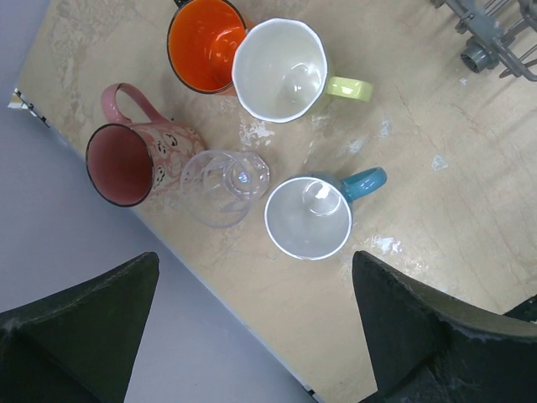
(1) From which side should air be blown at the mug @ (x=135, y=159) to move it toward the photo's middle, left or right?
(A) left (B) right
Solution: A
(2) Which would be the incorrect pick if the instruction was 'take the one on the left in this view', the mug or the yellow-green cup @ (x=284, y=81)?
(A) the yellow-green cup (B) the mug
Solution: A
